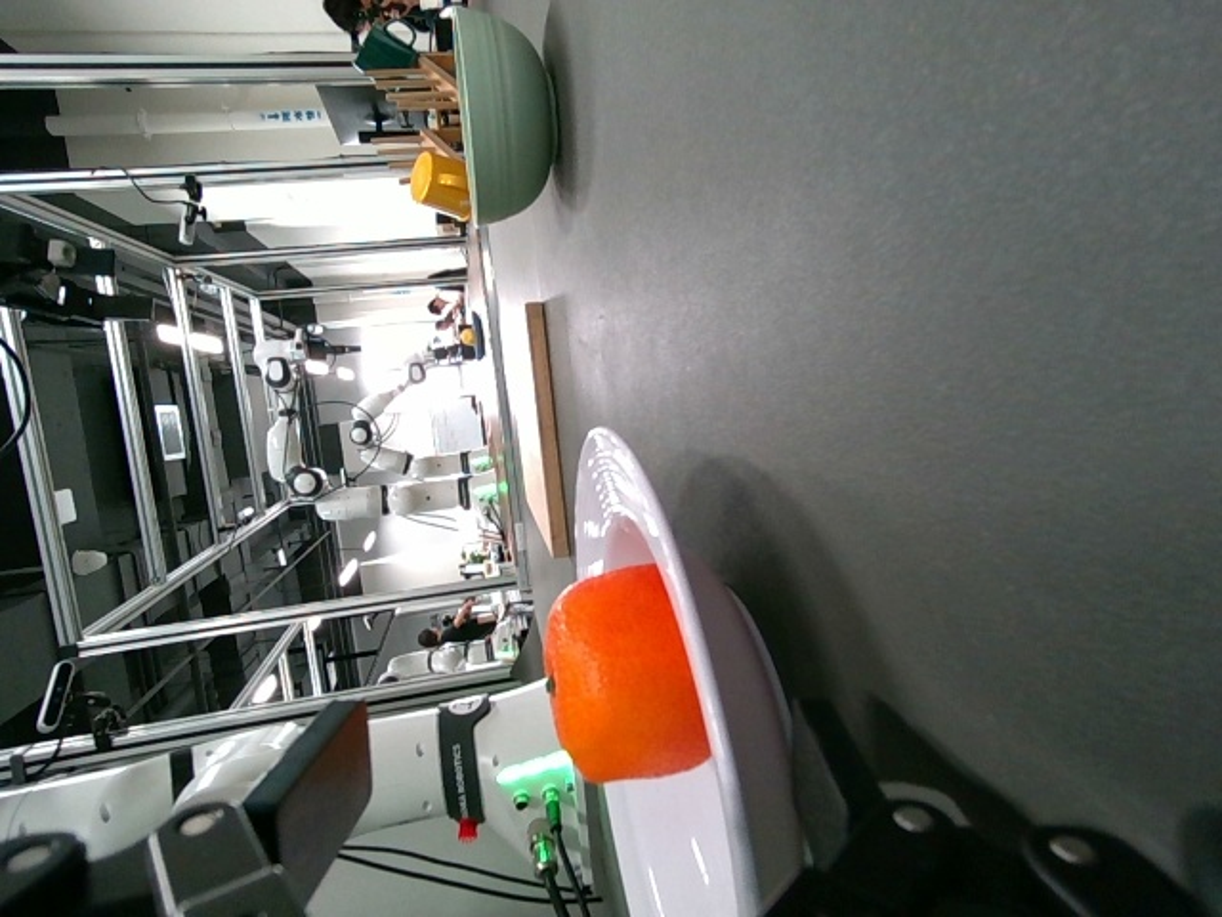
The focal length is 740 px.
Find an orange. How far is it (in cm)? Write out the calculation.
Pixel: (625, 705)
Edge pixels: (596, 578), (641, 775)
Span in pixels = sqrt((641 - 596)^2 + (775 - 578)^2) = 202 px
Real span: about 5.7 cm
Distance from the camera = focal length * real span / span in pixels = 740 * 5.7 / 202 = 20.9 cm
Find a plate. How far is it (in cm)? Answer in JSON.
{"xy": [707, 835], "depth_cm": 24.8}
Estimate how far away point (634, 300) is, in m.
0.322
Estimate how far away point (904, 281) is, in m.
0.128
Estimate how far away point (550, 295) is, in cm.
59.0
